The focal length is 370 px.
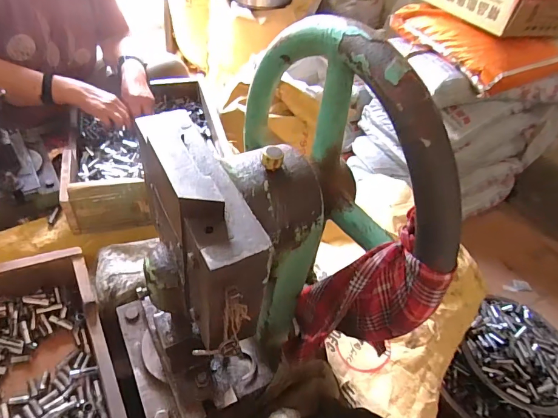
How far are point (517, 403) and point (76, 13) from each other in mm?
1459

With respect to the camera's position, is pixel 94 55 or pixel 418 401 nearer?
pixel 418 401

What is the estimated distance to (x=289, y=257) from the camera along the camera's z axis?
0.412 m

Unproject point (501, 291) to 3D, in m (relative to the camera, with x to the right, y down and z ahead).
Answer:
(0.834, 0.312, 1.458)

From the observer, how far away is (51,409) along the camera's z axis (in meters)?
0.486

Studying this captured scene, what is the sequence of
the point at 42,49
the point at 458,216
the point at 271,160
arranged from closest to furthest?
1. the point at 458,216
2. the point at 271,160
3. the point at 42,49

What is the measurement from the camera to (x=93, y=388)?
20.43 inches

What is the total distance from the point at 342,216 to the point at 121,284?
0.412m

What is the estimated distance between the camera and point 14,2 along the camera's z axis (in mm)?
869

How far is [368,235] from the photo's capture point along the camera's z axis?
378 mm

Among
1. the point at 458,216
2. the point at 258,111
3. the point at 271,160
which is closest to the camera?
the point at 458,216

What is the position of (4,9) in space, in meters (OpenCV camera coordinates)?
(-0.658, -0.478, 0.856)

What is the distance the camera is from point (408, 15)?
124.1 cm

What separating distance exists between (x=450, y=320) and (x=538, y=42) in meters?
0.876

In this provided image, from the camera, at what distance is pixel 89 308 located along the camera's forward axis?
21.38 inches

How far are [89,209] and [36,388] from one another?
0.325 m

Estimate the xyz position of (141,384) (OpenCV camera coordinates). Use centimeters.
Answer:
(-19.7, 25.1, 51.3)

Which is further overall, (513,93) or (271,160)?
(513,93)

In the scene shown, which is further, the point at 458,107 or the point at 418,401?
the point at 458,107

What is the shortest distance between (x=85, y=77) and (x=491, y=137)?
1.288 meters

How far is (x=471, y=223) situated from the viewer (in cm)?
167.8

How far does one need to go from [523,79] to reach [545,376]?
0.780 m

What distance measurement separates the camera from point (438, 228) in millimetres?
300
